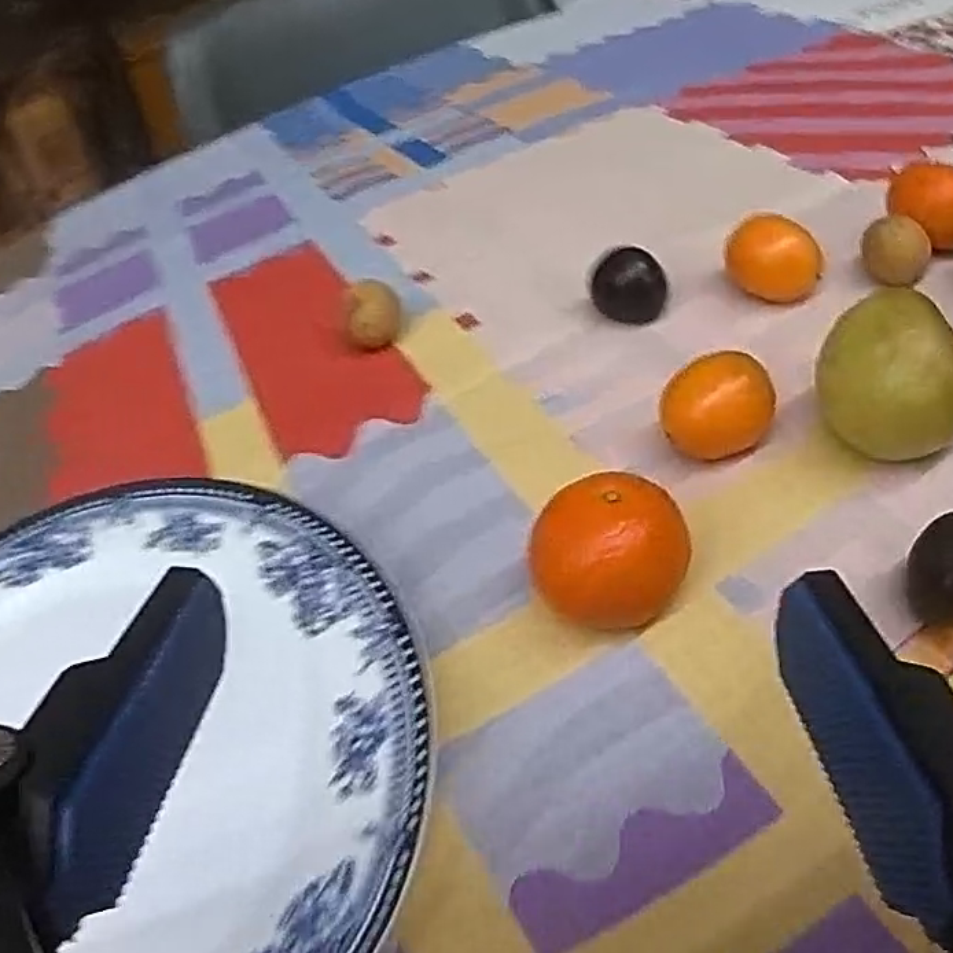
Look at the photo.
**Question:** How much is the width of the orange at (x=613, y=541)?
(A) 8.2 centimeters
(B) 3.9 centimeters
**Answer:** B

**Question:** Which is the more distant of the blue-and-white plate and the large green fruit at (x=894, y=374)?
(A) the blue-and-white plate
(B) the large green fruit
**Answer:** B

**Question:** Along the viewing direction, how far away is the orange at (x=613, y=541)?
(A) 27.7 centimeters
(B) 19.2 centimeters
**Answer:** B

